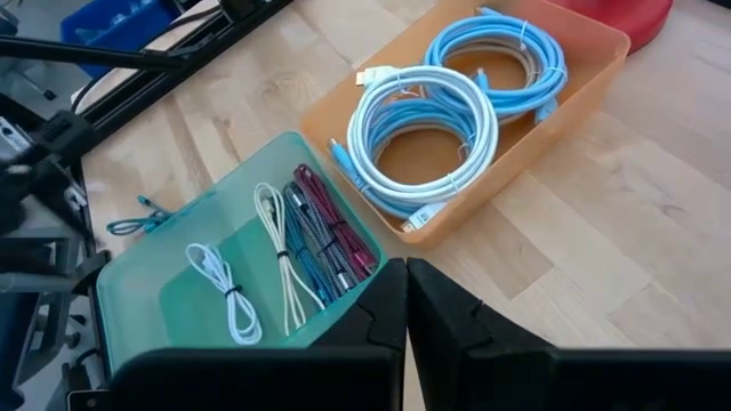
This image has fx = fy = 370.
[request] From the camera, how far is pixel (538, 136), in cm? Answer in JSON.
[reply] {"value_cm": 30.6}
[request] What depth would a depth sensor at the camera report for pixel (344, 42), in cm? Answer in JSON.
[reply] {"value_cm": 52.0}
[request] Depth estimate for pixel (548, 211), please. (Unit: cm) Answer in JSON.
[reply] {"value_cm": 33.1}
